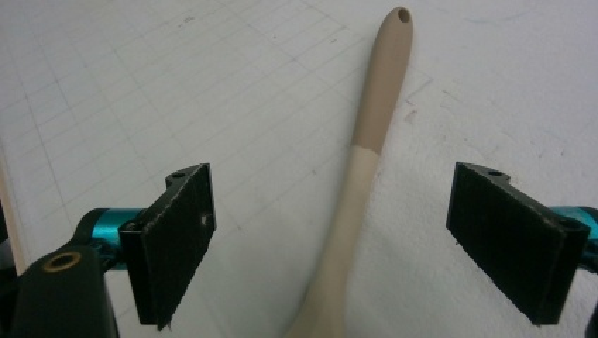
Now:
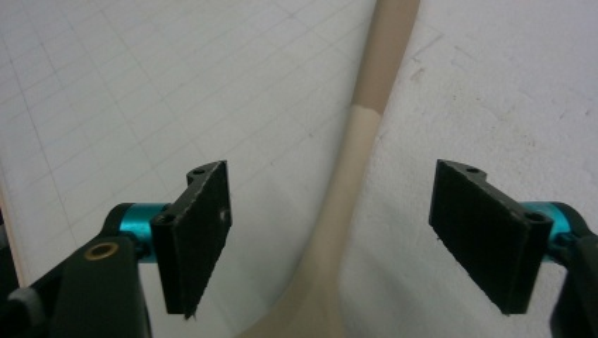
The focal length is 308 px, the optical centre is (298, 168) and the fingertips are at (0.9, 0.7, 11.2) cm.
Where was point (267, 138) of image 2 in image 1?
[273, 175]
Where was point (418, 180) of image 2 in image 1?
[413, 215]
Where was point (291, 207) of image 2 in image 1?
[297, 240]
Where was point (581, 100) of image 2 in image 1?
[557, 142]
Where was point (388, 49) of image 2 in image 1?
[383, 92]
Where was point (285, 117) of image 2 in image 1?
[290, 155]
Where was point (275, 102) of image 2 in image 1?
[280, 140]
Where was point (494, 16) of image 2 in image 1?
[477, 63]
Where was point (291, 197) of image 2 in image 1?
[297, 231]
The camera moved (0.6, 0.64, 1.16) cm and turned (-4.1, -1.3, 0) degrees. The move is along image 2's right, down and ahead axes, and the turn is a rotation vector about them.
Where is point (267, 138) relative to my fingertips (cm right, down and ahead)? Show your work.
Same point in image 1: (273, 175)
Lens distortion: small
Without the rotation = (273, 175) rotated by (4.1, 1.3, 0) degrees = (280, 153)
Parallax in y = 153 − 138 = 15 px
Pixels from centre = 153 − 168 = -15 px
Depth = (focal length × move down − pixels from centre × move ahead) / parallax = (308 × 0.64 − (-15) × 1.16) / 15 = (197.12 − (-17.4)) / 15 = 214.52 / 15 = 14.3 cm
Right of the camera = (x − centre x) × depth / focal length = (267 − 298) × 14.3 / 308 = -1.4 cm
Down from the camera = (y − centre y) × depth / focal length = (138 − 168) × 14.3 / 308 = -1.4 cm
Offset = (right, down, depth) − fingertips = (-1.4, -1.4, 14.3) − (0.9, 0.7, 11.2) = (-2.3, -2.1, 3.1) cm
Is that point where the fingertips would close? no
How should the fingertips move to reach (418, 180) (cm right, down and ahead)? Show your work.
Same point in image 1: (413, 215)
Lens distortion: small
Without the rotation = (413, 215) rotated by (4.1, 1.3, 0) degrees = (420, 193)
Parallax in y = 193 − 180 = 13 px
Pixels from centre = 193 − 168 = 25 px
Depth = (focal length × move down − pixels from centre × move ahead) / parallax = (308 × 0.64 − 25 × 1.16) / 13 = (197.12 − 29) / 13 = 168.12 / 13 = 12.9 cm
Right of the camera = (x − centre x) × depth / focal length = (418 − 298) × 12.9 / 308 = 5.0 cm
Down from the camera = (y − centre y) × depth / focal length = (180 − 168) × 12.9 / 308 = 0.5 cm
Offset = (right, down, depth) − fingertips = (5.0, 0.5, 12.9) − (0.9, 0.7, 11.2) = (4.1, -0.2, 1.7) cm
Is that point where the fingertips would close? no
